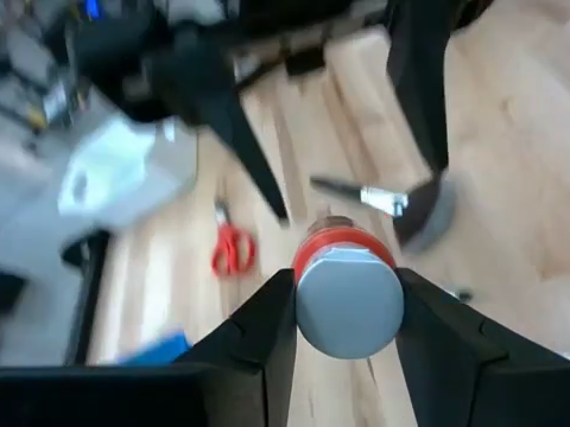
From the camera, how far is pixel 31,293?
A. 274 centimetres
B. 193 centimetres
A. 274 centimetres
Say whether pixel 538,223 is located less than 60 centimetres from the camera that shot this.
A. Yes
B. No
A. Yes
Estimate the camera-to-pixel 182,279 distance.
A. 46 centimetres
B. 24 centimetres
A. 46 centimetres
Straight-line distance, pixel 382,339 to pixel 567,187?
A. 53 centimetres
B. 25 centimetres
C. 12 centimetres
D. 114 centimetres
B. 25 centimetres
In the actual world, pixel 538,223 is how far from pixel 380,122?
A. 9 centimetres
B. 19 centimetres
B. 19 centimetres
